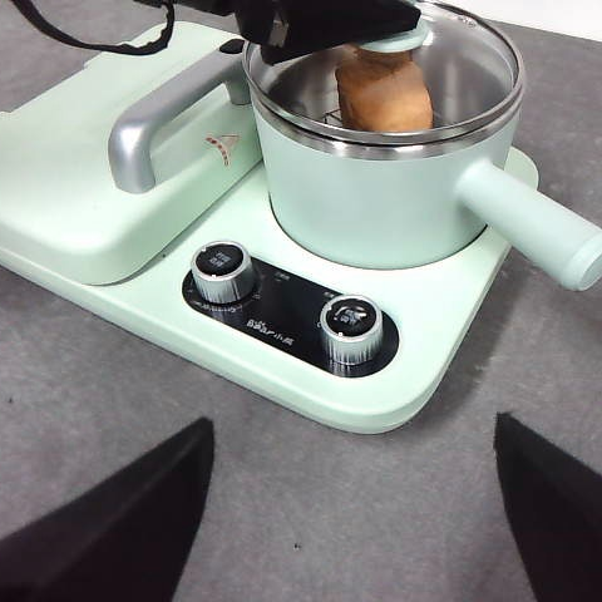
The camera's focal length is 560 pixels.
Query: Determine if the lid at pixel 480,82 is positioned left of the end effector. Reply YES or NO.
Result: NO.
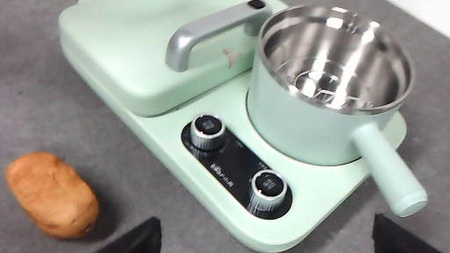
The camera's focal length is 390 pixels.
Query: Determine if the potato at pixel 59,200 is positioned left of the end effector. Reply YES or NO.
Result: YES.
